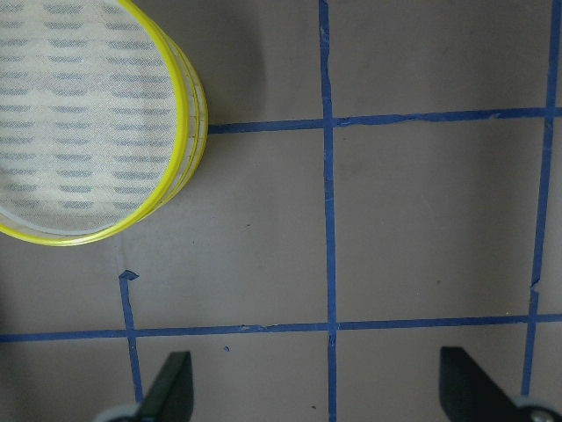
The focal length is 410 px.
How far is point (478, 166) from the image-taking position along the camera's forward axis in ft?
1.474

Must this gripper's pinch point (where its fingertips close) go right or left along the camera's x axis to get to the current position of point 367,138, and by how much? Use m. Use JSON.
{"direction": "right", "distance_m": 0.081}

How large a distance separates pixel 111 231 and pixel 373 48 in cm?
31.5

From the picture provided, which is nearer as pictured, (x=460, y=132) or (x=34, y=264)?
(x=460, y=132)

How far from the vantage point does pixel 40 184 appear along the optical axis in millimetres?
372

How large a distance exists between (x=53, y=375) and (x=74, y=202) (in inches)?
10.91

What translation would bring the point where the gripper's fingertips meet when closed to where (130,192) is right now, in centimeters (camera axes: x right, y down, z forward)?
(-15.1, -7.4, 21.2)

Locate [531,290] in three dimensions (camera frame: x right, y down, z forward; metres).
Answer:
(0.292, 0.093, 0.477)

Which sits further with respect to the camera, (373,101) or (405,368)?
(405,368)

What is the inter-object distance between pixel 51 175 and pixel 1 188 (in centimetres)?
4.9

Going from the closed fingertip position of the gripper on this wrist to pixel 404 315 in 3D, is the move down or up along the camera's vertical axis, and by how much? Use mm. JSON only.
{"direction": "down", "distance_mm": 66}

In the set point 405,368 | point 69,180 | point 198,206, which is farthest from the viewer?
point 405,368

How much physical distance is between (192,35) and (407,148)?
25.9 cm

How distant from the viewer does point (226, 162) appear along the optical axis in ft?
1.491

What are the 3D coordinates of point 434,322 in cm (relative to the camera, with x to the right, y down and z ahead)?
(18.1, 13.3, 48.8)

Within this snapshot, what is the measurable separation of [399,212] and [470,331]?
174mm

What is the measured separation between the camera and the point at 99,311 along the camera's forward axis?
0.495 m

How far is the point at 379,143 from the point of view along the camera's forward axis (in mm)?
447

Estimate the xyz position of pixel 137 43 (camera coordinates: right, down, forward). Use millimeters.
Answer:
(-122, -141, 342)

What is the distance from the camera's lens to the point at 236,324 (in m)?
0.495

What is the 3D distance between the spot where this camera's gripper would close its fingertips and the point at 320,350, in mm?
359

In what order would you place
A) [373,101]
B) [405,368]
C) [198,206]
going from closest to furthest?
[373,101] → [198,206] → [405,368]

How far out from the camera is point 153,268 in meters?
0.482

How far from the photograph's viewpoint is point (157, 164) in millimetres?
366

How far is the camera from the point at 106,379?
515mm

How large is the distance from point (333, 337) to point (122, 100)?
34.9cm

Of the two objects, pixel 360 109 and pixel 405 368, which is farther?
pixel 405 368
